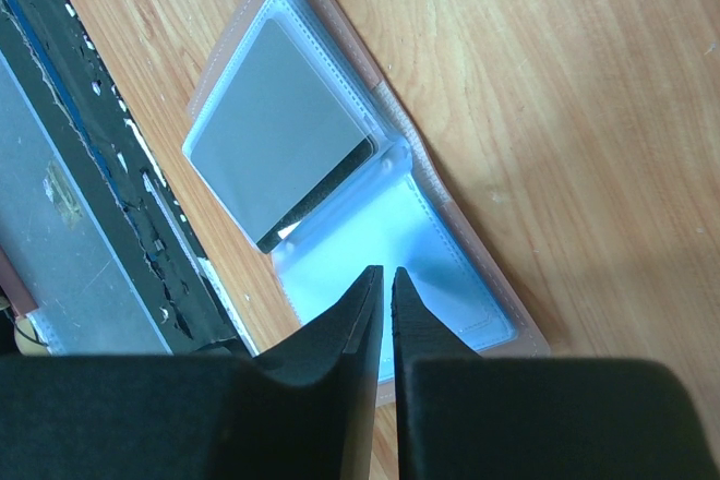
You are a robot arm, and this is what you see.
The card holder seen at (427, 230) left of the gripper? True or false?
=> false
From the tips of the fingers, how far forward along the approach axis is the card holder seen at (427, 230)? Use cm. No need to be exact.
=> approx. 1 centimetre
